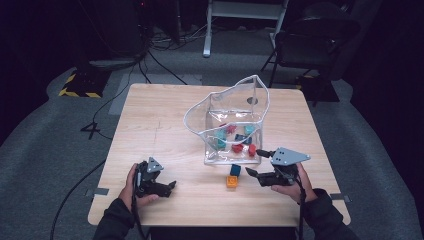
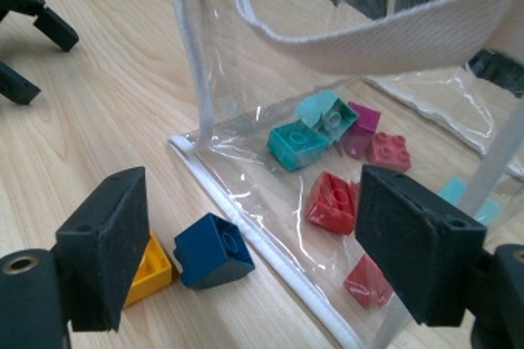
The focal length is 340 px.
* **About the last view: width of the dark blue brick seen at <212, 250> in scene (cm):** 4.2
